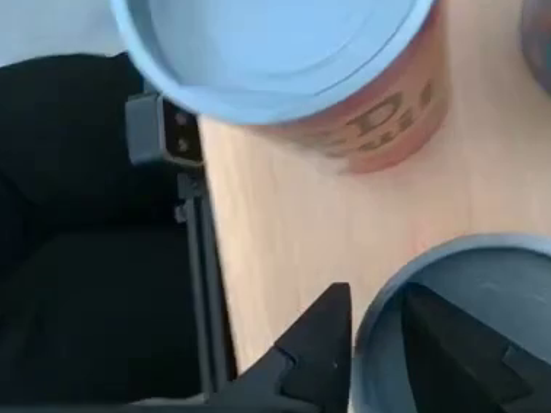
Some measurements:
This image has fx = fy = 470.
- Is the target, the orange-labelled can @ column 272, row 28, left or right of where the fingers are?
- Left.
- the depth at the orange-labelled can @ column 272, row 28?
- 8.8 cm.
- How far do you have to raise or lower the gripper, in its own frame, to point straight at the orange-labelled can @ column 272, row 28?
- 5.9 cm up.
